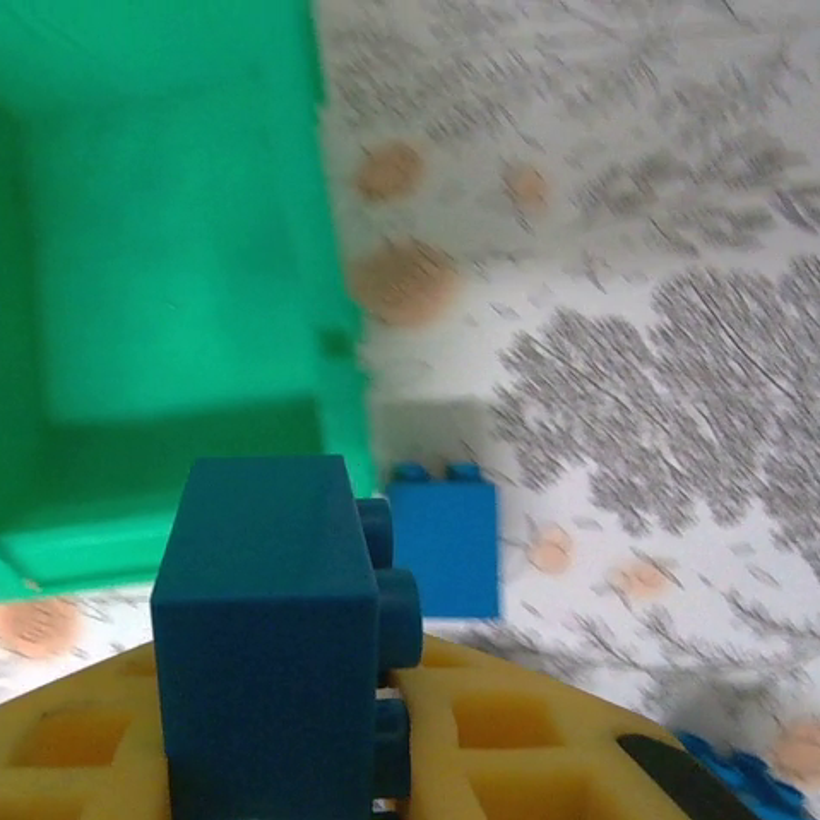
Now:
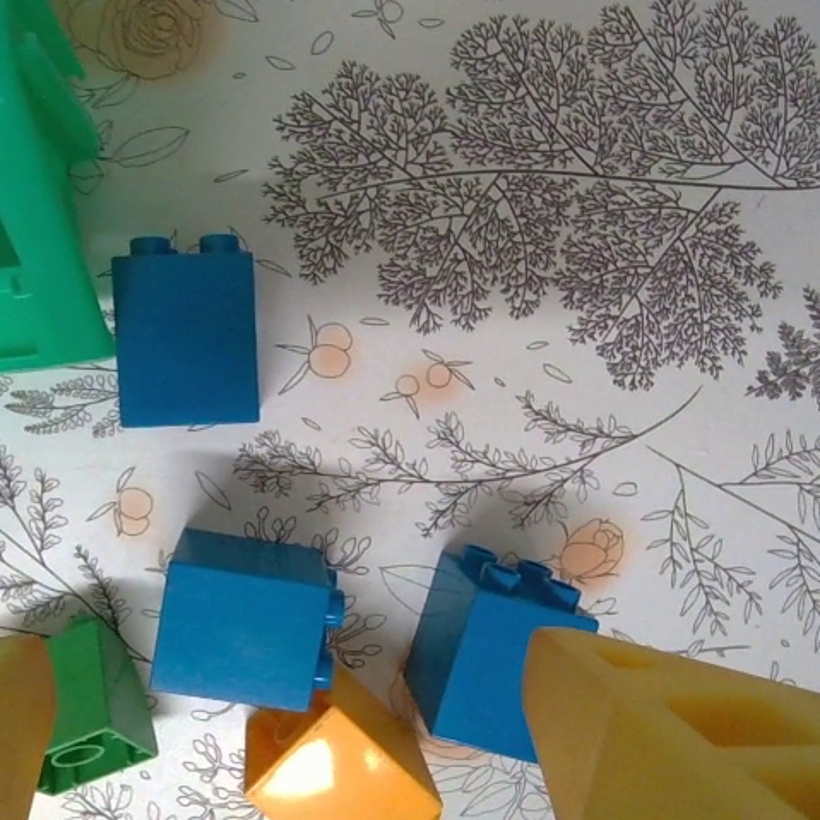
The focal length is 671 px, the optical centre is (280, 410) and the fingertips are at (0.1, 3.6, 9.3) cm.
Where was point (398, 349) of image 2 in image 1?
[610, 549]
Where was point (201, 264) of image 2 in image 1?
[451, 490]
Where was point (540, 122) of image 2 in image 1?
[736, 355]
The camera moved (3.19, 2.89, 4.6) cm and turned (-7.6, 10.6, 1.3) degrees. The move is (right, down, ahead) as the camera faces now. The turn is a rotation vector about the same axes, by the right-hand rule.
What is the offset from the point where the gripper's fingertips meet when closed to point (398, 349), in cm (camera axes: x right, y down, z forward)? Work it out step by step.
Same point in image 1: (610, 549)
Lens distortion: small
Corrected for the turn = (610, 549) rotated by (7.6, -10.6, -1.3) degrees = (465, 446)
Shift in y = 446 − 349 = 97 px
Pixels from centre = 446 − 410 = 36 px
Depth = (focal length × move down − pixels from centre × move ahead) / shift = (671 × 2.89 − 36 × 4.6) / 97 = (1939.19 − 165.6) / 97 = 1773.59 / 97 = 18.3 cm
Right of the camera = (x − centre x) × depth / focal length = (398 − 280) × 18.3 / 671 = 3.2 cm
Down from the camera = (y − centre y) × depth / focal length = (349 − 410) × 18.3 / 671 = -1.7 cm
Offset = (right, down, depth) − fingertips = (3.2, -1.7, 18.3) − (0.1, 3.6, 9.3) = (3.1, -5.3, 9.0) cm
Between the fingers? no
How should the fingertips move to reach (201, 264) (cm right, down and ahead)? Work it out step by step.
Same point in image 1: (451, 490)
Lens distortion: small
Corrected for the turn = (451, 490) rotated by (7.6, -10.6, -1.3) degrees = (323, 397)
Shift in y = 397 − 264 = 133 px
Pixels from centre = 397 − 410 = -13 px
Depth = (focal length × move down − pixels from centre × move ahead) / shift = (671 × 2.89 − (-13) × 4.6) / 133 = (1939.19 − (-59.8)) / 133 = 1998.99 / 133 = 15.0 cm
Right of the camera = (x − centre x) × depth / focal length = (201 − 280) × 15.0 / 671 = -1.8 cm
Down from the camera = (y − centre y) × depth / focal length = (264 − 410) × 15.0 / 671 = -3.3 cm
Offset = (right, down, depth) − fingertips = (-1.8, -3.3, 15.0) − (0.1, 3.6, 9.3) = (-1.9, -6.9, 5.7) cm
Between the fingers? no
